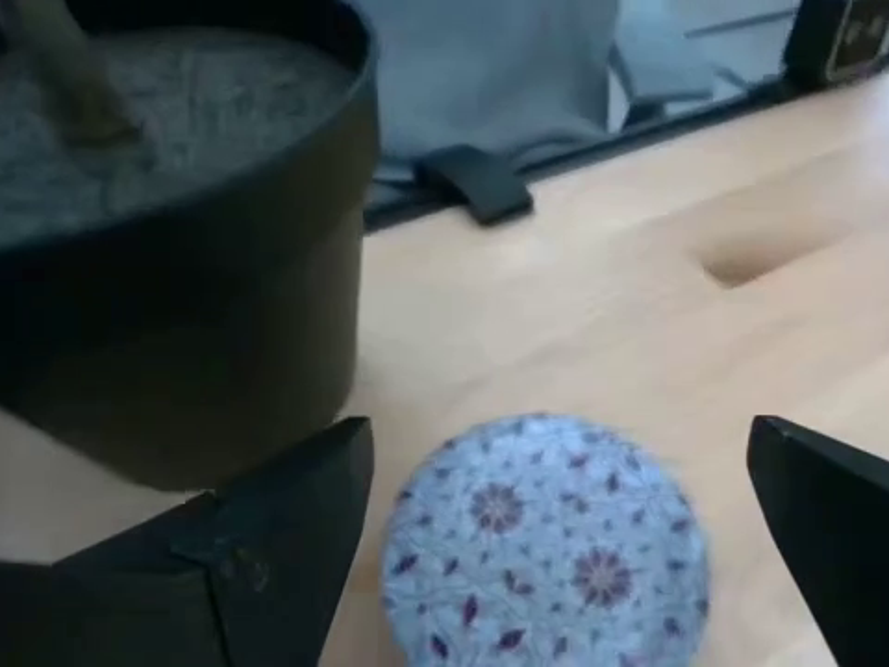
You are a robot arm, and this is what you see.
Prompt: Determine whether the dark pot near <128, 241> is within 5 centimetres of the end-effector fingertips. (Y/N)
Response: N

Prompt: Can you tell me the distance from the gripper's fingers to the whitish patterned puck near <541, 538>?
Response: 0.024 metres

